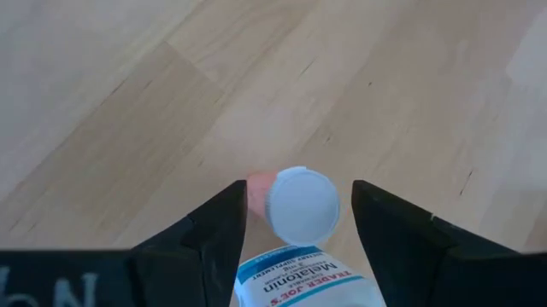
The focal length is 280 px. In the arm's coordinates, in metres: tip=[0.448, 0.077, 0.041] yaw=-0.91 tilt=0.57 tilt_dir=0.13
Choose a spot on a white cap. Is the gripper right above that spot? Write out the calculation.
White cap: at (302, 200)
Where the gripper would land: (299, 199)
Offset right in the image ≈ -0.005 m
Offset up in the image ≈ 0.000 m
Image right, in the arm's axes = (cos(yaw), sin(yaw)) = (cos(-0.91), sin(-0.91)) = (0.614, -0.790)
Image up, in the arm's axes = (-sin(yaw), cos(yaw)) = (0.790, 0.614)
Move = offset right × image right + offset up × image up = -0.005 × (0.614, -0.790) + 0.000 × (0.790, 0.614) = (-0.003, 0.004) m
Goal = tip + move = (0.448, 0.077) + (-0.003, 0.004) = (0.445, 0.081) m
Length of the move = √((-0.003)² + 0.004²) = 0.005 m
Lined up (within 0.02 m)? 0.005 < 0.02, so yes
